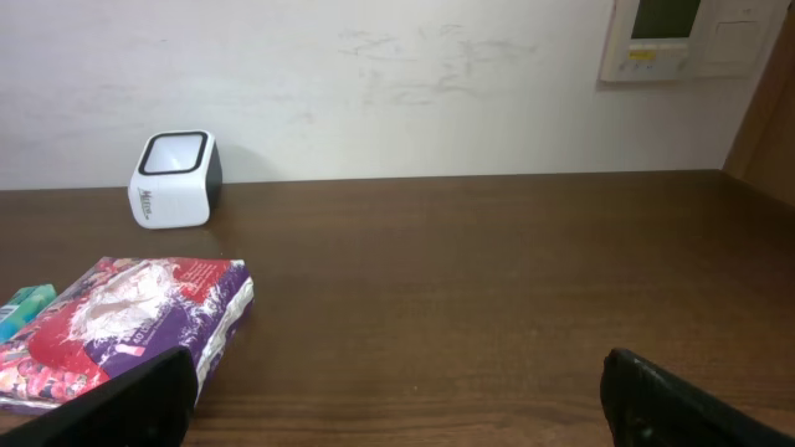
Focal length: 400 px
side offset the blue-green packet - Left 27.5cm.
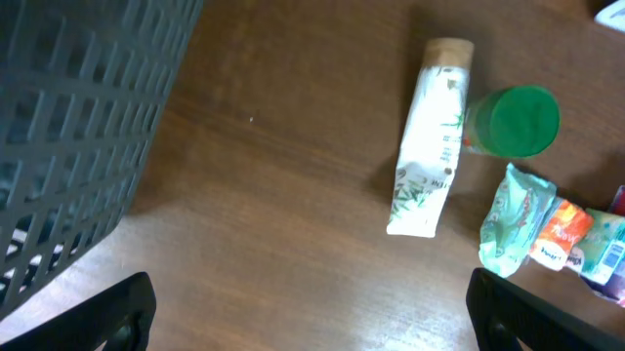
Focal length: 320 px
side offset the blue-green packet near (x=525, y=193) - Right 22.9cm.
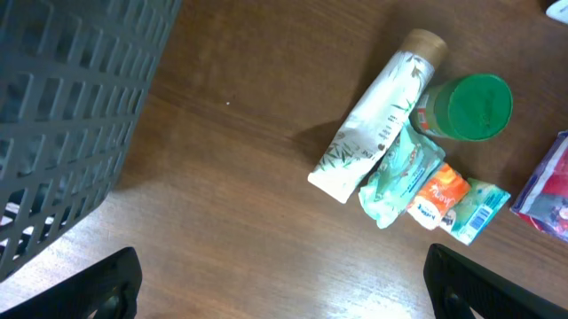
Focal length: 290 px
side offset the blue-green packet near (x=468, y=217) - Right 21.5cm.
